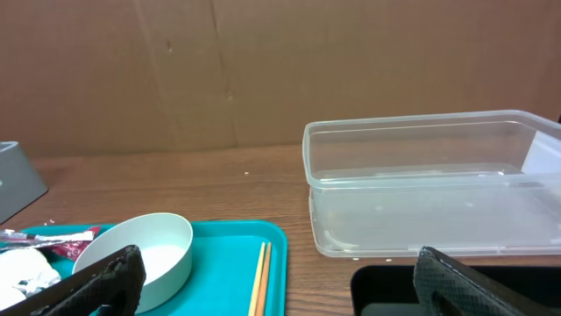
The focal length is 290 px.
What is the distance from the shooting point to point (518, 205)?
354 millimetres

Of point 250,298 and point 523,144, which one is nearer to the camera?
point 250,298

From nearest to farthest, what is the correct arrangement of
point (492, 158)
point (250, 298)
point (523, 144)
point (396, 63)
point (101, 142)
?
point (250, 298) < point (523, 144) < point (492, 158) < point (396, 63) < point (101, 142)

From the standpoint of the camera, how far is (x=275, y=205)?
1.448ft

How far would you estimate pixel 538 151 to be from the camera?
1.268 ft

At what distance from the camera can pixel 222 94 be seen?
601 mm

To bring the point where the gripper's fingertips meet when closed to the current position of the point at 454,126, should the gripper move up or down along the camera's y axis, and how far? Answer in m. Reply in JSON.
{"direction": "up", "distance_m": 0.080}

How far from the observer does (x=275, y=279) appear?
31.0 centimetres

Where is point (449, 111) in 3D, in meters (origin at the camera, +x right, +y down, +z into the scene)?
(0.353, -0.094, 0.582)

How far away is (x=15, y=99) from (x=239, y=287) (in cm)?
71.0

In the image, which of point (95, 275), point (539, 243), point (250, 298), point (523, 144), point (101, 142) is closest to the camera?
point (95, 275)

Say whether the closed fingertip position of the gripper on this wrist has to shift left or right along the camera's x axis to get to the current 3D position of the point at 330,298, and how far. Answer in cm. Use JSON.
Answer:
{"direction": "right", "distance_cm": 5.4}

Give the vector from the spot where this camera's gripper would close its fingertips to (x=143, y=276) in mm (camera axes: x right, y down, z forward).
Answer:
(-45, 6, 1)

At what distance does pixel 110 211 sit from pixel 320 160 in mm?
360

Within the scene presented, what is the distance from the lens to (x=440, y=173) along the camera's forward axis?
47.1cm

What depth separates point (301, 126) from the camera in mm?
624

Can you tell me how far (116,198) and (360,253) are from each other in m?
0.424

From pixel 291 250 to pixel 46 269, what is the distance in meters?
0.289

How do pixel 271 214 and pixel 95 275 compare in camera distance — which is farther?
pixel 271 214

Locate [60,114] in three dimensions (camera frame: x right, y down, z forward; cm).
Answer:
(-50.5, -9.8, 65.5)

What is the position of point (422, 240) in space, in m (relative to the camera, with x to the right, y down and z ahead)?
(0.174, 0.101, 0.341)

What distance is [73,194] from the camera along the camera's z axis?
0.534 m

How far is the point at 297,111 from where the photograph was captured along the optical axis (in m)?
0.607

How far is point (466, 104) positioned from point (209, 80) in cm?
52.9

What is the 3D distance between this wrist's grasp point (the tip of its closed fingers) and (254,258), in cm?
26.6

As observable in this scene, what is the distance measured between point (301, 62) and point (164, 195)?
358 millimetres

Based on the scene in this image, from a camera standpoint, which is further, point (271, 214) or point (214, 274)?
point (271, 214)
